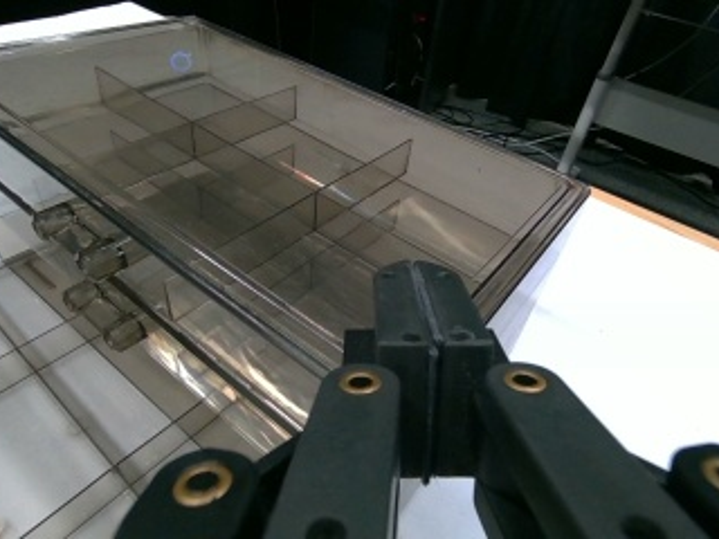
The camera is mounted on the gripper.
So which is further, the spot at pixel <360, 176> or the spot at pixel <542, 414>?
the spot at pixel <360, 176>
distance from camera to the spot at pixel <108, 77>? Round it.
23 cm
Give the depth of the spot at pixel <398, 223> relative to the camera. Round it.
22 cm
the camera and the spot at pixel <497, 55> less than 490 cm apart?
yes
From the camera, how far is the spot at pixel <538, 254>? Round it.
15 cm
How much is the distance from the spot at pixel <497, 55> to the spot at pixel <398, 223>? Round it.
213 cm
